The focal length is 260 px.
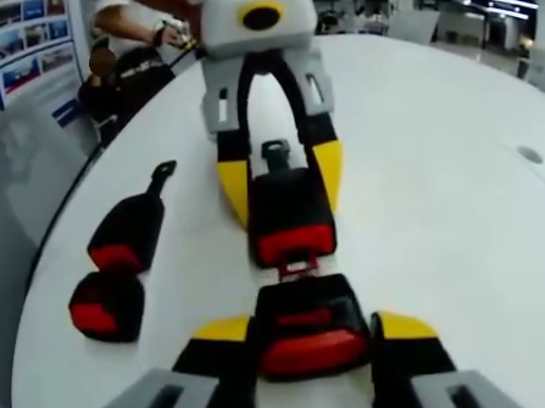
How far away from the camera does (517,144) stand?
0.694 ft

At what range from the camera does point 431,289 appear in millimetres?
120

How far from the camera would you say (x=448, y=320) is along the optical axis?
103 millimetres

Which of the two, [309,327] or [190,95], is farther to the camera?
[190,95]

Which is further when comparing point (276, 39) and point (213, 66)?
point (213, 66)

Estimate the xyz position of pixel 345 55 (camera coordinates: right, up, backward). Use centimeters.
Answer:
(21.6, 47.0, -68.7)

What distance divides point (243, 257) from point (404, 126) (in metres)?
0.242

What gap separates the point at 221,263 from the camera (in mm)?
165

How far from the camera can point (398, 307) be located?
4.65 inches

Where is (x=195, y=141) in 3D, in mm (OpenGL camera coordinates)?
(-102, 81, -321)

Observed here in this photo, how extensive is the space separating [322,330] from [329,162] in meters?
0.113

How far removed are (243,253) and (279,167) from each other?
0.271 ft

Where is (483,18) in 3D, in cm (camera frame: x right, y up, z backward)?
(407.0, 383.9, -277.0)

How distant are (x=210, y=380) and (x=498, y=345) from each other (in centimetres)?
14.0

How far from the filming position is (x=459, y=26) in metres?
3.310

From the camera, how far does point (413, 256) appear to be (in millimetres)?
139

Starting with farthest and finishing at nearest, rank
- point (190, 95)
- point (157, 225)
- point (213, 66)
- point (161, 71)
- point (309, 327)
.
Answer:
1. point (161, 71)
2. point (190, 95)
3. point (157, 225)
4. point (213, 66)
5. point (309, 327)

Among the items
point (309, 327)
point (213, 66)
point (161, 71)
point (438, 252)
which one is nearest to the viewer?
point (309, 327)

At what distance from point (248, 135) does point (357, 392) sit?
17.4cm

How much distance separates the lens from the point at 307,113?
170 millimetres

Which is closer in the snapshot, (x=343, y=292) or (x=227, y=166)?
(x=343, y=292)

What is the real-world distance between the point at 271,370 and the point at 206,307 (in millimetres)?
63

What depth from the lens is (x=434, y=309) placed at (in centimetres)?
11.0
